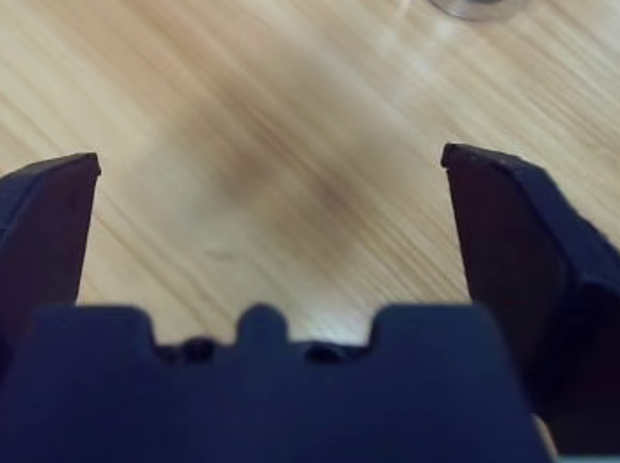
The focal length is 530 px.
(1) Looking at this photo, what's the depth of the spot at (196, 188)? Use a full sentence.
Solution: The z-distance from the camera to the spot at (196, 188) is 247 mm.
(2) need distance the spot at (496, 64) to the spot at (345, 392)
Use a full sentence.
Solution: The 3D distance between the spot at (496, 64) and the spot at (345, 392) comes to 249 mm.
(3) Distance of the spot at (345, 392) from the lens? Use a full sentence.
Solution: The camera is separated from the spot at (345, 392) by 53 mm.
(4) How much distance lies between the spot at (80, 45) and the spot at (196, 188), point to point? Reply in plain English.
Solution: Straight-line distance, the spot at (80, 45) to the spot at (196, 188): 95 mm.
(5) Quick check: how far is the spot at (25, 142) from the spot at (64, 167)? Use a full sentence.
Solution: The distance of the spot at (25, 142) from the spot at (64, 167) is about 169 mm.
